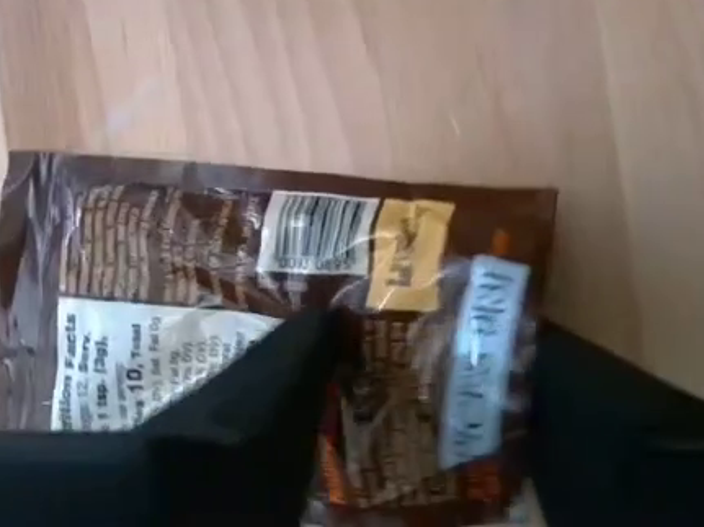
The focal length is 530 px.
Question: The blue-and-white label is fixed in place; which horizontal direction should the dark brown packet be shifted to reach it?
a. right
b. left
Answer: a

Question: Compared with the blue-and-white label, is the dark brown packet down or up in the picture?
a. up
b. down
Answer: a

